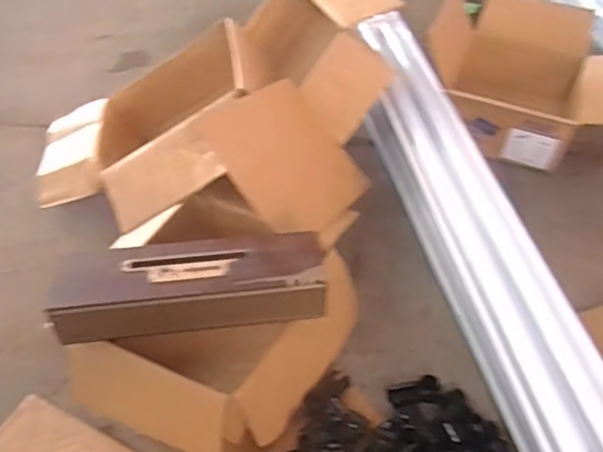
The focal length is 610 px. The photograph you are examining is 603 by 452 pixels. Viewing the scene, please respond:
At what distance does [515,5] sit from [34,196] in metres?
1.226

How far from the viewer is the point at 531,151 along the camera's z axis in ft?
4.340

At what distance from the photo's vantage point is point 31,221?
1173 mm

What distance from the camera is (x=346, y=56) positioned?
1141 millimetres

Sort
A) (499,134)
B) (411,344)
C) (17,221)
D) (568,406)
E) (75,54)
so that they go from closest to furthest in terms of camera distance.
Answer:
(568,406) < (411,344) < (17,221) < (499,134) < (75,54)

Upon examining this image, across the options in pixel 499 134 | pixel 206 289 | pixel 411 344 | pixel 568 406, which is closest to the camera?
pixel 568 406

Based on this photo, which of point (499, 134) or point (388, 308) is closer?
point (388, 308)

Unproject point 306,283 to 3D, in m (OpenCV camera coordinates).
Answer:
(0.007, 0.080, 0.842)

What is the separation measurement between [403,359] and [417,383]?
6.6cm

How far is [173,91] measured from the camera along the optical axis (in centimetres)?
125.6

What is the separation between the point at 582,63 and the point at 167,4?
1215 mm

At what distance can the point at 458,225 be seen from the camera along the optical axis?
994 millimetres

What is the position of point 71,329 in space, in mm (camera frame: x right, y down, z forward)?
(-312, 140, 827)

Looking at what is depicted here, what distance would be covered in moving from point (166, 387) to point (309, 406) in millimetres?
216

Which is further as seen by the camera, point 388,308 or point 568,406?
point 388,308

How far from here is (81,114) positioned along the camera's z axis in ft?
4.251

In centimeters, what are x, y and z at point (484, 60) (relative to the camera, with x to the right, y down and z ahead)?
(46.5, -41.9, 154.2)

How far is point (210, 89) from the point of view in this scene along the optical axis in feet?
4.124

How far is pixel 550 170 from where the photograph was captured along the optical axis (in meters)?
1.352

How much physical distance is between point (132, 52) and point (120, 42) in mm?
59

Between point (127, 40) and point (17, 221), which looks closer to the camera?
point (17, 221)

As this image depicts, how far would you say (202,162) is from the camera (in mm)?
1051

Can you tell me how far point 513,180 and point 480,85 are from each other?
34.5 centimetres
